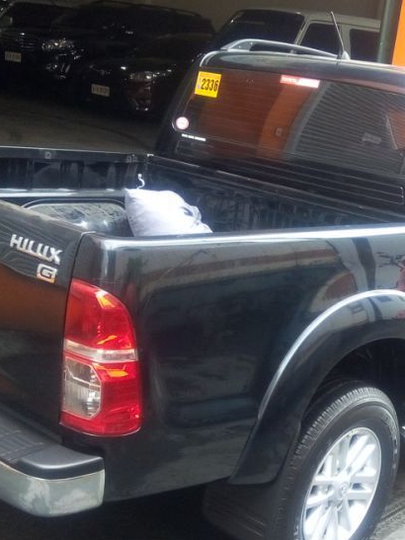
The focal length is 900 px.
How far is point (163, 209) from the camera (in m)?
3.88
